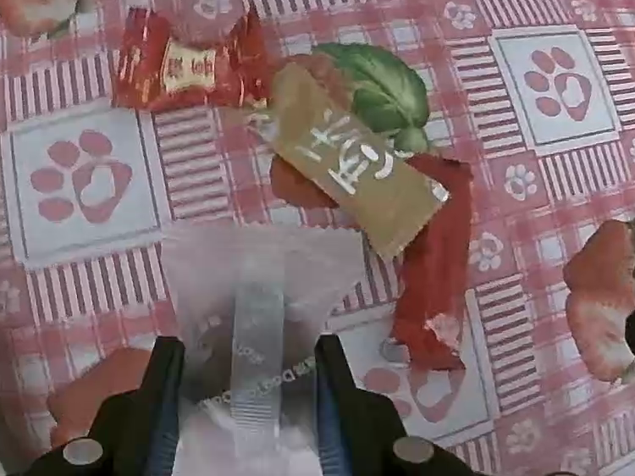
Based on the photo, the length of the gold bar packet near [349, 162] is estimated at 8.8 cm.
A grasp on the gold bar packet near [349, 162] requires a jaw opening of about 3.2 cm.
The photo places the red packet near [161, 74] at a depth of 21.4 cm.
The gold bar packet near [349, 162] has a depth from the camera of 20.9 cm.
